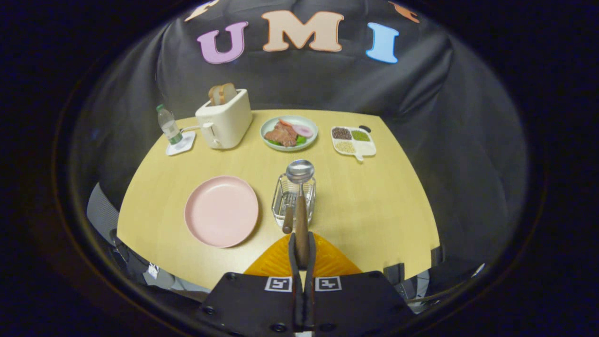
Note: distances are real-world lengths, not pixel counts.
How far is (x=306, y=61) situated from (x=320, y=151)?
485mm

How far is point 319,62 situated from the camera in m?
0.531

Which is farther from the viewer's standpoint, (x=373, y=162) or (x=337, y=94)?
(x=337, y=94)

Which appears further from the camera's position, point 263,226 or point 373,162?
point 373,162

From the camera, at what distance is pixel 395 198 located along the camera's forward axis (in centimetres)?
38.3

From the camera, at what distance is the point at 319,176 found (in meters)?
0.434

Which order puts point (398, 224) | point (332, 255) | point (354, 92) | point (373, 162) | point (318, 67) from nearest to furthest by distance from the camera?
point (332, 255)
point (398, 224)
point (373, 162)
point (318, 67)
point (354, 92)

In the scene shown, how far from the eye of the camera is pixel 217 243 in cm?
27.8

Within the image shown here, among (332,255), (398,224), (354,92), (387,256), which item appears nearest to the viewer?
(332,255)

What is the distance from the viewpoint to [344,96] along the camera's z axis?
2.182 feet

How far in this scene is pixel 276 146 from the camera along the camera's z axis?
0.476m

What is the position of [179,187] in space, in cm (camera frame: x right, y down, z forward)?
(-37.6, 6.5, 37.5)

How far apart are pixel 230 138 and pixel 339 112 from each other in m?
0.522

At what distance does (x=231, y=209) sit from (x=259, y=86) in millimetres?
648

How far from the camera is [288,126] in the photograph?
0.539 meters

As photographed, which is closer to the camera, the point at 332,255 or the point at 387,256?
the point at 332,255

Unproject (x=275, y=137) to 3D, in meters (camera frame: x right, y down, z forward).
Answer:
(-0.079, -0.115, 0.492)

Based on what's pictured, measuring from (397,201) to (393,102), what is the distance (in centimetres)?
58.7

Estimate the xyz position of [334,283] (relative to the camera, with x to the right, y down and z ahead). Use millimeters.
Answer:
(18, 68, 58)

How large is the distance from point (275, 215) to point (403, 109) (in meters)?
0.825

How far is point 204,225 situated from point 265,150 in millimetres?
320

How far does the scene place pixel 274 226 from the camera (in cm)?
33.4

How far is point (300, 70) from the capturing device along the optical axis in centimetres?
57.3
